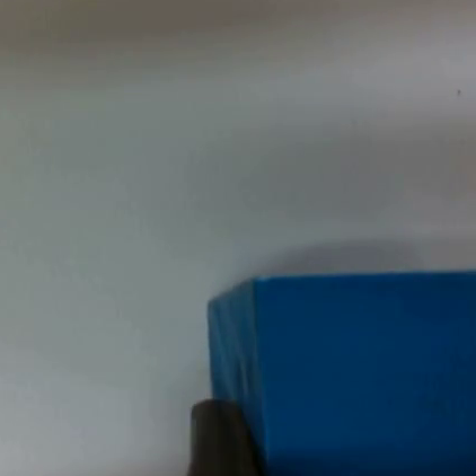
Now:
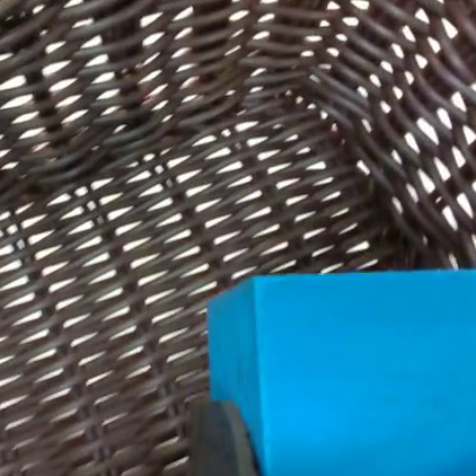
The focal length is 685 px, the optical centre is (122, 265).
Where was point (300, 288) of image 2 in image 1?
moved
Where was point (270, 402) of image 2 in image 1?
moved
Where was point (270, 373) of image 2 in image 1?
moved
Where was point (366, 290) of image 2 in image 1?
moved
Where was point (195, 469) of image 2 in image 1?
on the gripper
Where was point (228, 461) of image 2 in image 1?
on the gripper
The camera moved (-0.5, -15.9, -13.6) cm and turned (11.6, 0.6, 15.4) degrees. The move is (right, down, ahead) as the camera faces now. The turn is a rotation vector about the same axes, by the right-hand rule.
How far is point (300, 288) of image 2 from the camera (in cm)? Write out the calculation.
In image 1: it moved, so can't triangulate
Estimated depth ≈ 10.2 cm
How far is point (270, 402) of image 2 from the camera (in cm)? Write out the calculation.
In image 1: it moved, so can't triangulate
Estimated depth ≈ 9.9 cm
